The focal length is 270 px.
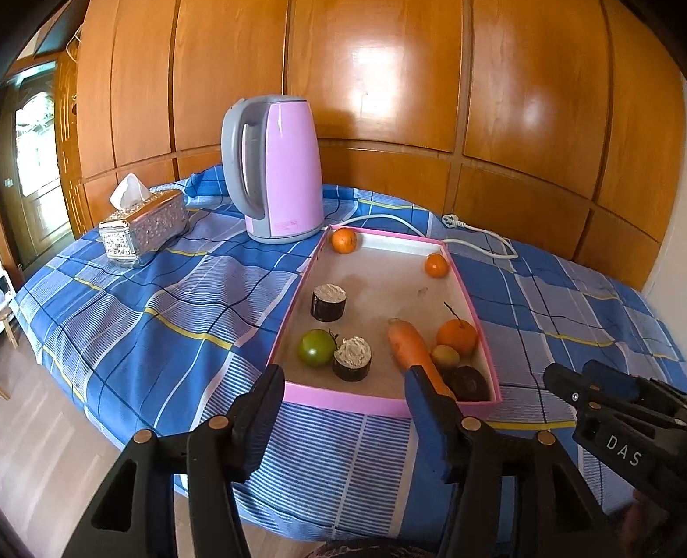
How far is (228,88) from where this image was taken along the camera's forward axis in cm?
50.9

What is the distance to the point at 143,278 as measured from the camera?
35.9 centimetres

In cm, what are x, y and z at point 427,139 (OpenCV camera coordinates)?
(17.7, -29.9, 49.7)

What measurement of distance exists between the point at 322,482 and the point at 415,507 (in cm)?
6.8

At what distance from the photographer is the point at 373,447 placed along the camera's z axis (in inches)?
6.57

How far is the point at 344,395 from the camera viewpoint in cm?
17.4

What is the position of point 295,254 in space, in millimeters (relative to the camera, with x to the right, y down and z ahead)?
(-72, -37, 404)

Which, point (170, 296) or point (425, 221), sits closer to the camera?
point (170, 296)

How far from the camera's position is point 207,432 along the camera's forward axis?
0.209ft

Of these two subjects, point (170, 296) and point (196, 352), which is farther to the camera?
point (170, 296)

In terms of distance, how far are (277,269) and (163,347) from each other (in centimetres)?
18.7

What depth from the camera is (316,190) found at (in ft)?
1.426

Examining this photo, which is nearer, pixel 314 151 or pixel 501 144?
pixel 314 151

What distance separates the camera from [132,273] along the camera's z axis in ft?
1.217

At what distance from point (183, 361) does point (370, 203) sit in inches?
19.03

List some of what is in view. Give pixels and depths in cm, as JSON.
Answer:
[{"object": "pink tray", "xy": [381, 404], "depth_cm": 17.6}, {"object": "carrot", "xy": [409, 349], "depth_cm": 22.2}]

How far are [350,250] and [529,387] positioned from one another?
302 millimetres

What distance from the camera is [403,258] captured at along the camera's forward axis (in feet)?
1.339
